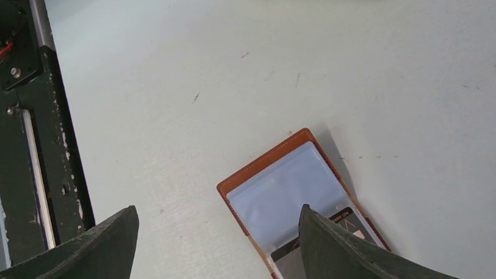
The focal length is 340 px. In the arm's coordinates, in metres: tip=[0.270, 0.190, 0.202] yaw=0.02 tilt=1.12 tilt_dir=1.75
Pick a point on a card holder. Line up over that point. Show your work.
Card holder: at (290, 179)
Where the gripper would land: (277, 231)
Error right in the image: about 0.014 m
Error up in the image: about 0.048 m
Image right, in the arm's axes = (cos(yaw), sin(yaw)) = (cos(0.02), sin(0.02)) = (1.000, 0.020)
Image up, in the arm's axes = (-sin(yaw), cos(yaw)) = (-0.020, 1.000)
Move = error right * image right + error up * image up = 0.014 * (1.000, 0.020) + 0.048 * (-0.020, 1.000) = (0.013, 0.048) m
Goal = tip + move = (0.270, 0.190) + (0.013, 0.048) = (0.283, 0.238) m
Distance to move = sqrt(0.013^2 + 0.048^2) = 0.050 m
Lined up to begin with (within 0.02 m)? 0.050 >= 0.02, so no
